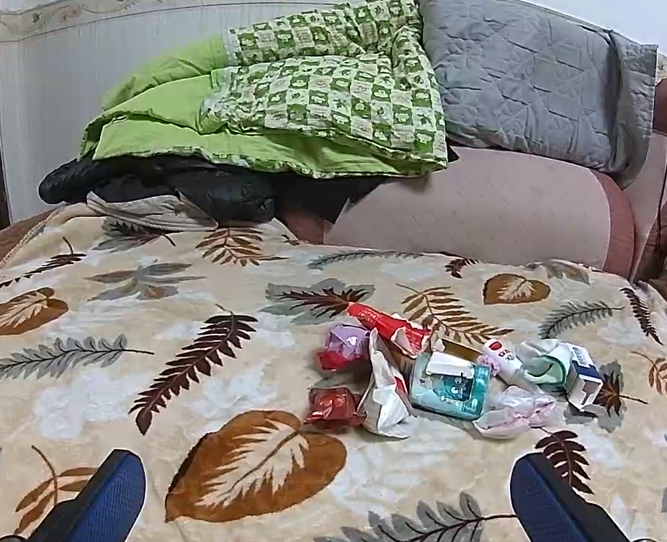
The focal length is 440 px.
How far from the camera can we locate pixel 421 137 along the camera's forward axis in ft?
2.527

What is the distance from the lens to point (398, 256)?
2.583ft

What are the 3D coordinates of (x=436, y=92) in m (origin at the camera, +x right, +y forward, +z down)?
(0.200, 0.801, -0.353)

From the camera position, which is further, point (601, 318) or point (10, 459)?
point (601, 318)

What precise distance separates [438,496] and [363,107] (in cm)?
67.5

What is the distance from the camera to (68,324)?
0.476m

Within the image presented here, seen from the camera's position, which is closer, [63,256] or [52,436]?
[52,436]

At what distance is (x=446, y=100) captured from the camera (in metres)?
0.849

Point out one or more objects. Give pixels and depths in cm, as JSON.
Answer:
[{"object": "leaf-print blanket", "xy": [119, 392], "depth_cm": 38.3}, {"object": "teal packet", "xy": [447, 396], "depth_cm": 41.8}, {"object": "small blue-white carton", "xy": [585, 380], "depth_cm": 43.7}, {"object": "grey pillow", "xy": [531, 73], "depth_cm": 85.1}]

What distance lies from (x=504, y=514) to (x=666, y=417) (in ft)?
0.991

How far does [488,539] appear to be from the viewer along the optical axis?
27.7 cm

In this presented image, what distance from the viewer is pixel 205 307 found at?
0.554 meters

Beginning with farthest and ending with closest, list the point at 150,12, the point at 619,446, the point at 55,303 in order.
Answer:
the point at 150,12 → the point at 55,303 → the point at 619,446

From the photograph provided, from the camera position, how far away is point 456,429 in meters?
0.396

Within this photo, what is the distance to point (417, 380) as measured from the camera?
17.11 inches

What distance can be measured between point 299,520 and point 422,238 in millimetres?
630

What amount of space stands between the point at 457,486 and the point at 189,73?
0.926 metres

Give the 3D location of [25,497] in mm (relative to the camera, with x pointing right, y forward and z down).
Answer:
(-248, 254, 172)
